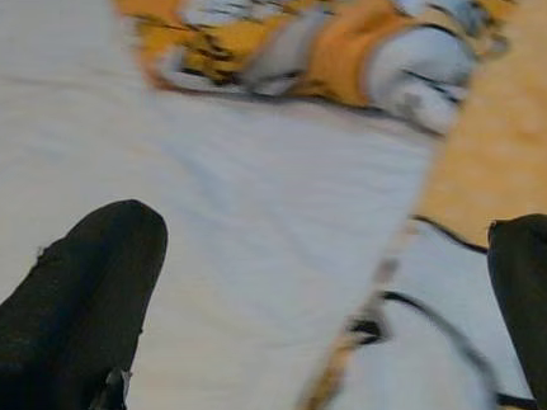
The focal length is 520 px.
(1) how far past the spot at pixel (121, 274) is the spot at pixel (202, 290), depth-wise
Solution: In this image, the spot at pixel (202, 290) is behind the spot at pixel (121, 274) by roughly 275 millimeters.
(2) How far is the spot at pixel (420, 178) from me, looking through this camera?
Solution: The distance from the camera to the spot at pixel (420, 178) comes out to 400 millimeters.
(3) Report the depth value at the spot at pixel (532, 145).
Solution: The depth at the spot at pixel (532, 145) is 357 millimeters.
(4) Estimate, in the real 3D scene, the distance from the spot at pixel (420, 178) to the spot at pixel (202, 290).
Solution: The distance separating the spot at pixel (420, 178) and the spot at pixel (202, 290) is roughly 186 millimeters.
